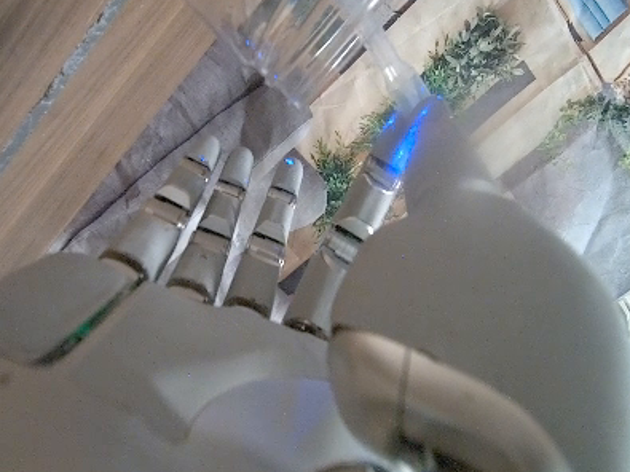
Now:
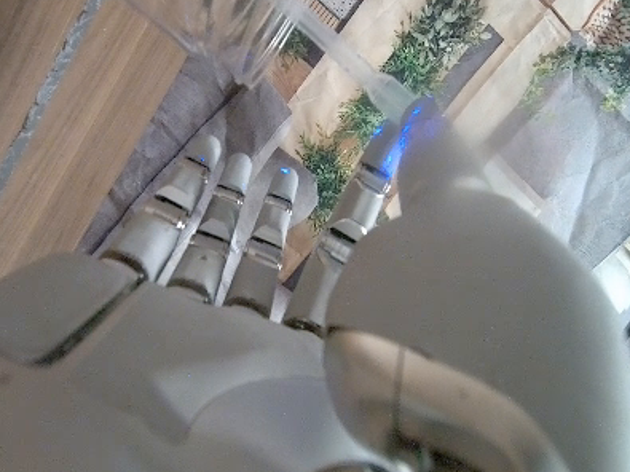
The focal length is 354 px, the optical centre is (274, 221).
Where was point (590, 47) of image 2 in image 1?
[619, 101]
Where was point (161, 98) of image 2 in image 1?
[183, 78]
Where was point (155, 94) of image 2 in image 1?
[178, 74]
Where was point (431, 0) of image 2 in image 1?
[469, 26]
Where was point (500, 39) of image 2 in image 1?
[531, 77]
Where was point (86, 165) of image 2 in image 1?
[100, 136]
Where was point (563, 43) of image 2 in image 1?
[593, 93]
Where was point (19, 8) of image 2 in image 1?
out of view
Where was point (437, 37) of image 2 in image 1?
[470, 64]
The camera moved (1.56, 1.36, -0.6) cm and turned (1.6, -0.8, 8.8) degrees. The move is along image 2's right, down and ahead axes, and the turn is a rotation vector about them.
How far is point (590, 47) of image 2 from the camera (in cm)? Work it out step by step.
In image 1: (619, 101)
Lens distortion: small, but non-square pixels can throw off triangulation
Estimated depth ≈ 51.5 cm
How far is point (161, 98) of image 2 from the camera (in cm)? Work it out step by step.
In image 1: (183, 78)
Lens distortion: small, but non-square pixels can throw off triangulation
Estimated depth ≈ 49.9 cm
